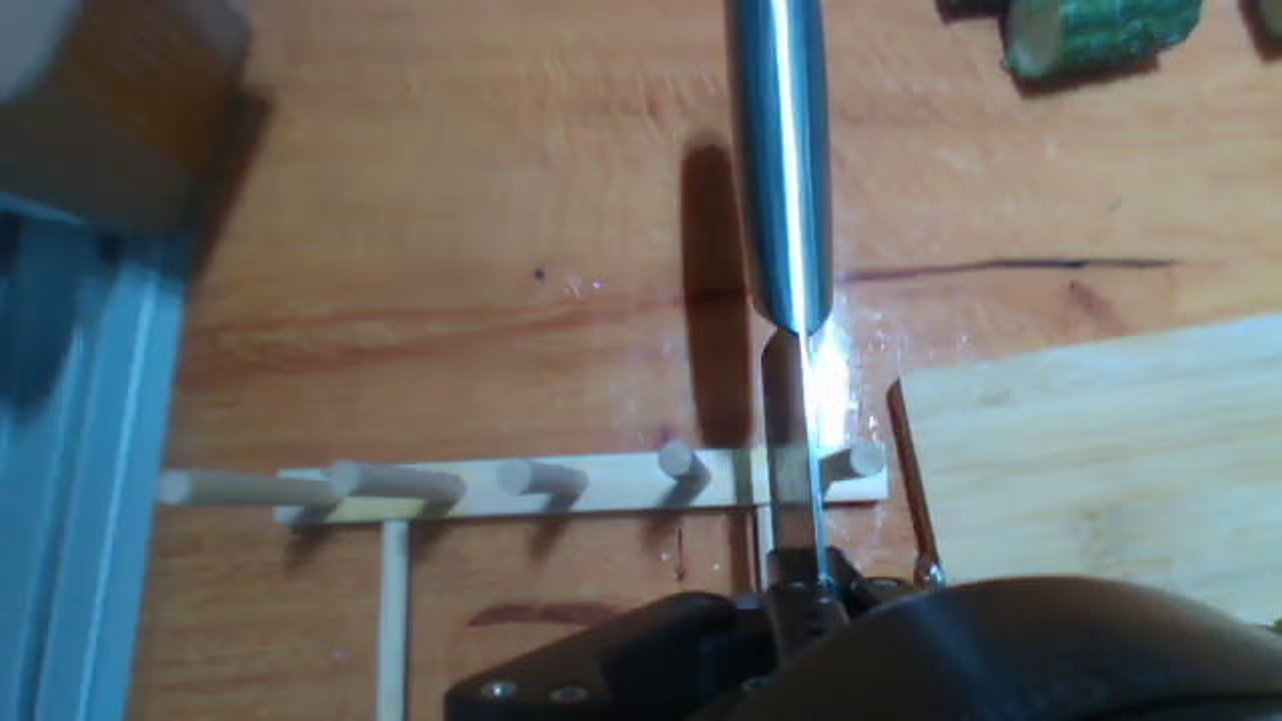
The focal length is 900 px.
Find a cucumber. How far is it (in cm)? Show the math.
Location: (1070, 37)
Edge pixels: (1008, 41), (1180, 41)
Span in the image = 1180 − 1008 = 172 px
True span ≈ 5.7 cm
Depth = focal length × true span ÷ span in the image = 900 × 5.7 ÷ 172 = 29.8 cm
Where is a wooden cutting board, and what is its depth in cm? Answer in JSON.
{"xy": [1096, 449], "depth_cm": 28.5}
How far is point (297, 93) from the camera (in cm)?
32.5
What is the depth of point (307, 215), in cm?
31.8
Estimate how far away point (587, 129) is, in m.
0.322
